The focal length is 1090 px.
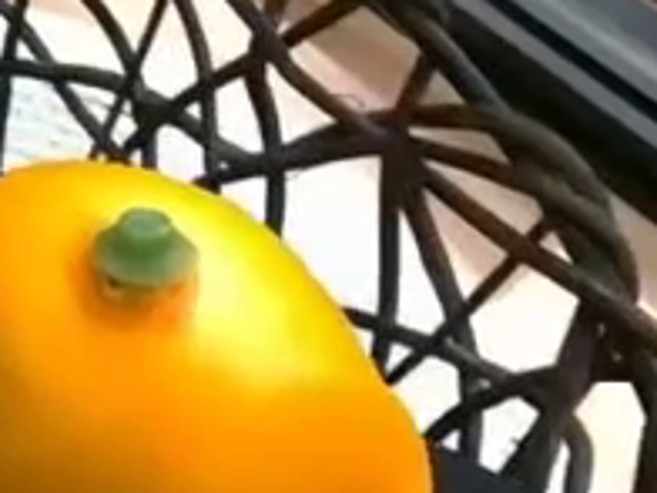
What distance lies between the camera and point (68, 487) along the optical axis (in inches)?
2.79

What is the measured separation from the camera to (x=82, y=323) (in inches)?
2.91

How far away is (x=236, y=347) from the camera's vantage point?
76 millimetres

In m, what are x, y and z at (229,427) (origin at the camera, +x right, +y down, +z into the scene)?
(-0.007, 0.012, 0.074)

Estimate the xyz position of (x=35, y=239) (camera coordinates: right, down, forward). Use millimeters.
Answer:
(-21, -1, 78)

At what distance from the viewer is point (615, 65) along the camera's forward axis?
311 millimetres

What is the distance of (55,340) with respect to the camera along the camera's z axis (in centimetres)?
7.3

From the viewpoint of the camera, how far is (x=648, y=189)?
0.993ft

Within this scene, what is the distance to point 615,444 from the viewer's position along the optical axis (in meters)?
0.256

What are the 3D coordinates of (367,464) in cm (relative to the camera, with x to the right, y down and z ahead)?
(0.2, 1.6, 8.1)

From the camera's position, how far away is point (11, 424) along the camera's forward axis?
7.2 centimetres

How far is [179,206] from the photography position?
0.269ft
